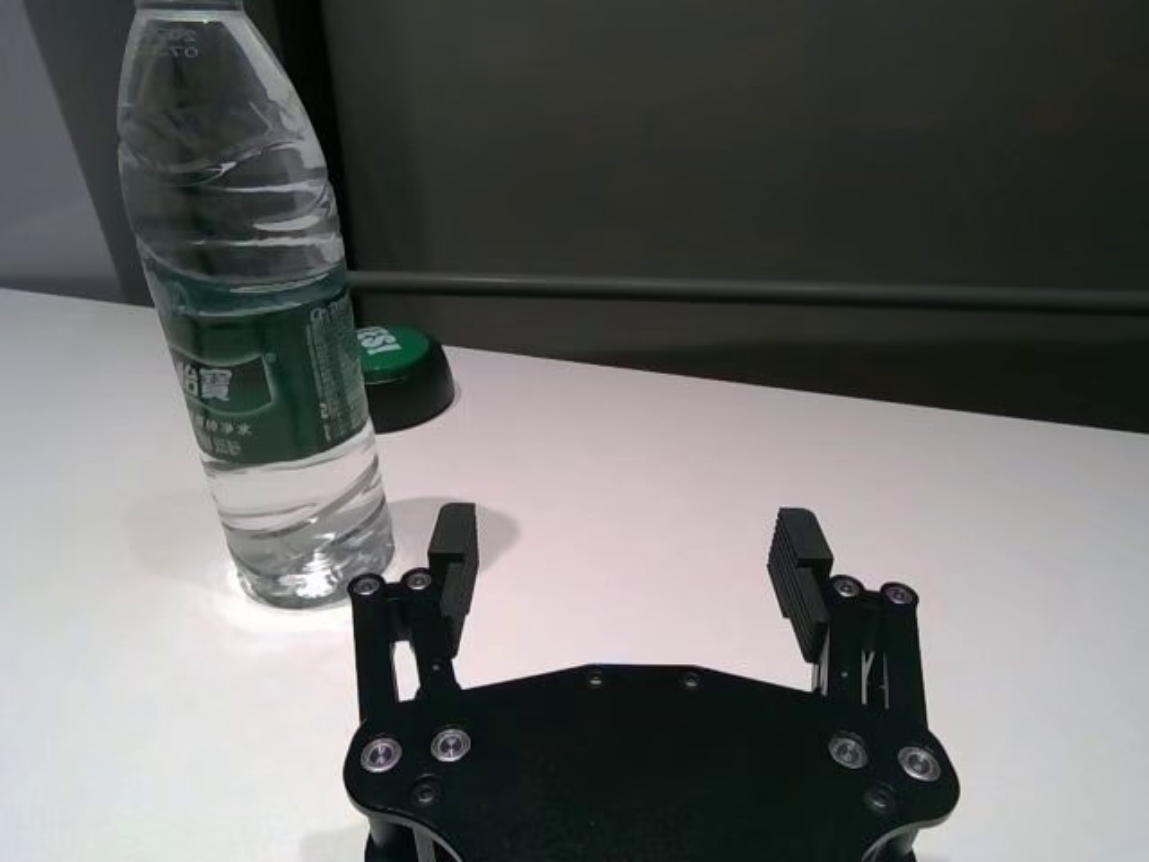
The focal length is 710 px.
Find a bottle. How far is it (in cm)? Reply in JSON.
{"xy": [234, 216], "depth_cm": 19.8}
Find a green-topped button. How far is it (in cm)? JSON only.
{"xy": [408, 381], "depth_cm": 38.1}
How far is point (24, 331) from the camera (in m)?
0.511
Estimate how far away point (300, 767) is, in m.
0.213
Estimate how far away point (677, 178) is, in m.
0.806
